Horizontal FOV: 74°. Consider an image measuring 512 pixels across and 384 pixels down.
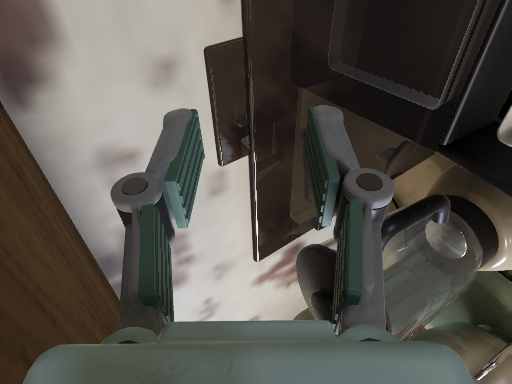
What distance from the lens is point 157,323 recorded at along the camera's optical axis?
0.08m

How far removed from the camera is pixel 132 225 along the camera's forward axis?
0.09 metres

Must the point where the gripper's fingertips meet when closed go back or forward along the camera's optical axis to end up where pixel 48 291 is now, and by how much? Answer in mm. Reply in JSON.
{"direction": "forward", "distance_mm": 83}

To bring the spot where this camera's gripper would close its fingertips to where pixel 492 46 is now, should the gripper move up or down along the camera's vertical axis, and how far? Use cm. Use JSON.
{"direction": "up", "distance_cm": 9.7}

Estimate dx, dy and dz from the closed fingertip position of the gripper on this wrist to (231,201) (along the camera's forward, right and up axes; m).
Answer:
(0.418, -0.039, -0.032)

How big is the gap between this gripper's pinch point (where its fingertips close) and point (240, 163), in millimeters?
378

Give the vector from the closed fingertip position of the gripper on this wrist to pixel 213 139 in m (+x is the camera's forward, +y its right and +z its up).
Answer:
(0.323, -0.057, 0.055)

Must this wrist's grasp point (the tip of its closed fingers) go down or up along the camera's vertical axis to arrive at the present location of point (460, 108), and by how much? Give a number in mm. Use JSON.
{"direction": "up", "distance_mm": 58}

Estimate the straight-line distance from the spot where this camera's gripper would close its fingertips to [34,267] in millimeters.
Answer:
169

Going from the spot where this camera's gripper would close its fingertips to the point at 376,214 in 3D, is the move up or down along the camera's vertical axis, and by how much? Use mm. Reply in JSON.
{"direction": "down", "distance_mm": 23}

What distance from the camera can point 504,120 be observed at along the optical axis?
29.9 centimetres

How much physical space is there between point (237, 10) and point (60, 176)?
269 millimetres

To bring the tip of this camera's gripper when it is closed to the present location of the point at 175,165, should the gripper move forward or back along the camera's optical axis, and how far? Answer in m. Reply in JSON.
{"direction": "back", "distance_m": 0.024}

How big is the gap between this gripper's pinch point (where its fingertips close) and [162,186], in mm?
40

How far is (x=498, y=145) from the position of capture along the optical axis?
329mm

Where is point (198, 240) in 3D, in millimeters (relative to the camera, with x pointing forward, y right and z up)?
(569, -97, -82)

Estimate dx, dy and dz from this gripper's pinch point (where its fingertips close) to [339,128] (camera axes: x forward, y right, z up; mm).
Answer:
(-11, 32, 7)

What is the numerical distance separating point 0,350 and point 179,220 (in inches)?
3.57

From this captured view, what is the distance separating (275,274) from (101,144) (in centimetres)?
52.0

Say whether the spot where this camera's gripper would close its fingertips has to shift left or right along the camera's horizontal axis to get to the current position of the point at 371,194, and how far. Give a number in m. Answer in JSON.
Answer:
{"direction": "right", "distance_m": 0.034}
